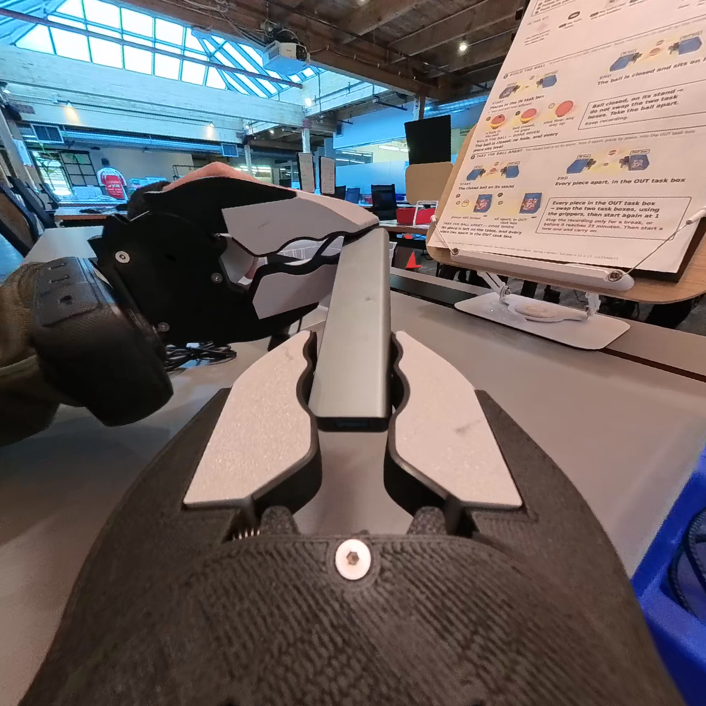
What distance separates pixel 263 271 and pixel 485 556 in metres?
0.168

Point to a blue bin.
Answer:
(672, 596)

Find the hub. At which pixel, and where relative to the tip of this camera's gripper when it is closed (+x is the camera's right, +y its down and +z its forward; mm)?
(353,336), offset (0, 1, -24)

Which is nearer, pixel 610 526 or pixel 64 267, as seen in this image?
pixel 64 267

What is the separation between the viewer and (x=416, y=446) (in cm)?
7.5

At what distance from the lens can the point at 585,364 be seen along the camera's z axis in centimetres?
35.5

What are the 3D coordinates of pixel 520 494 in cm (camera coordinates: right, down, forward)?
(3.6, 3.1, 6.4)

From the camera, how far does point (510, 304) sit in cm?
53.1

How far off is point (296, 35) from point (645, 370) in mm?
6556

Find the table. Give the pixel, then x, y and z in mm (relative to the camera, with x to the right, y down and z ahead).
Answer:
(535,401), at (179, 48, 291)

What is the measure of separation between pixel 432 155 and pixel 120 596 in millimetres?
2249

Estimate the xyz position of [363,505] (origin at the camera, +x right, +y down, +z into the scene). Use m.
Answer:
(0.007, 0.099, 0.192)

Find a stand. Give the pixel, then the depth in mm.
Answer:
[541, 311], 482 mm

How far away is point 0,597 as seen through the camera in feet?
0.478

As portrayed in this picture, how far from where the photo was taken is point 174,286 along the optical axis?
161 millimetres

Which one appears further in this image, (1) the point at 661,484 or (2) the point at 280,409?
(1) the point at 661,484

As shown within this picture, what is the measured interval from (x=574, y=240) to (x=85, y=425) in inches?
21.21

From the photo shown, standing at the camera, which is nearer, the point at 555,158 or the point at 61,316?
the point at 61,316

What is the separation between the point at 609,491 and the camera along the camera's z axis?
0.202 m

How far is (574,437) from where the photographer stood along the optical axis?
0.248m

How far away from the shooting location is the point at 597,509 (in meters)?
0.190
